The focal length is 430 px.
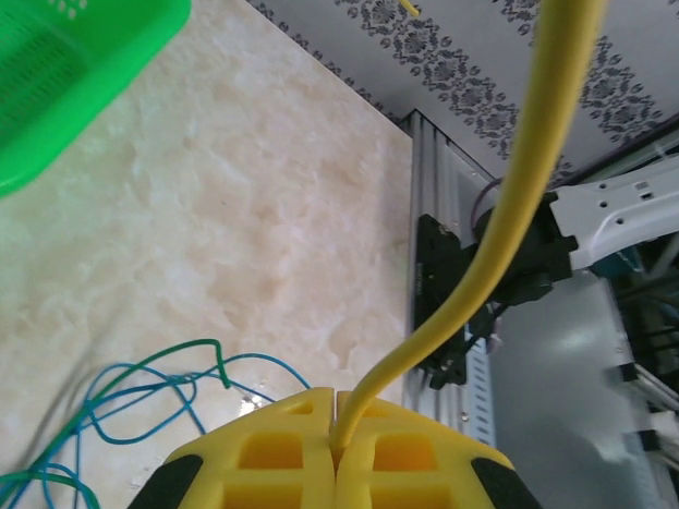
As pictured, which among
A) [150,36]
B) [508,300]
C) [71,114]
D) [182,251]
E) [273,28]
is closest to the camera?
[71,114]

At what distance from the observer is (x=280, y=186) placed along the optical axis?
39.5 cm

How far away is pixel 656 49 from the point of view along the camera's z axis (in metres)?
0.55

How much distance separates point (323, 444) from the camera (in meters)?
0.07

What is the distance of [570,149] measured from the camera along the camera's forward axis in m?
0.68

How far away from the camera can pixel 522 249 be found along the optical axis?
1.218ft

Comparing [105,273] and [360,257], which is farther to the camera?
[360,257]

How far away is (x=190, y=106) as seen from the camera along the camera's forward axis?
1.200 feet

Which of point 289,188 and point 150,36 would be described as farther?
point 289,188

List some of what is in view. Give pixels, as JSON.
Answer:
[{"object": "yellow cable", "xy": [504, 219]}]

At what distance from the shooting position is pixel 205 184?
1.116ft

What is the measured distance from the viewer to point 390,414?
7.8 centimetres

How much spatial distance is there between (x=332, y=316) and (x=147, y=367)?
0.16 m

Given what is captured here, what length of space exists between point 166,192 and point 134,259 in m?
0.06

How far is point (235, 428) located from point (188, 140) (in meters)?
0.32

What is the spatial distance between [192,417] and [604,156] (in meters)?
0.71

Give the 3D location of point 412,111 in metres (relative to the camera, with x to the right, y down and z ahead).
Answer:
(0.112, -0.219, 0.659)

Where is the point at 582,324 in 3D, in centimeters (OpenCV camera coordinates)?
(40.7, 11.7, 72.0)
